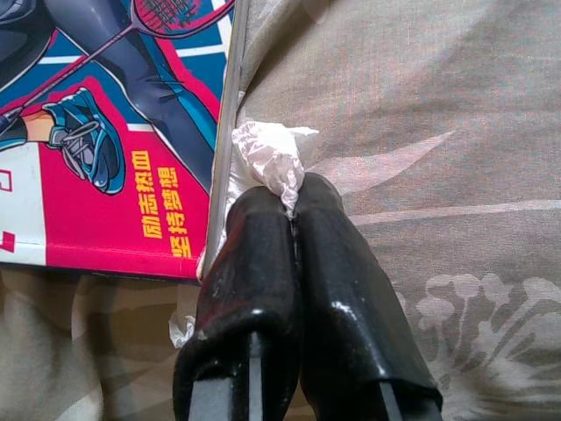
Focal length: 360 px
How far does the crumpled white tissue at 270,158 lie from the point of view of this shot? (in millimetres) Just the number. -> 105
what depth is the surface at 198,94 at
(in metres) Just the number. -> 0.112
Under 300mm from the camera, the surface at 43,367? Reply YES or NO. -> YES
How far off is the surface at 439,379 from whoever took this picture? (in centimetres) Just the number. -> 10.6
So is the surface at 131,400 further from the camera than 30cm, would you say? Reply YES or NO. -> NO
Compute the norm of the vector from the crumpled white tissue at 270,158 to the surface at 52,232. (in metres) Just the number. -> 0.076
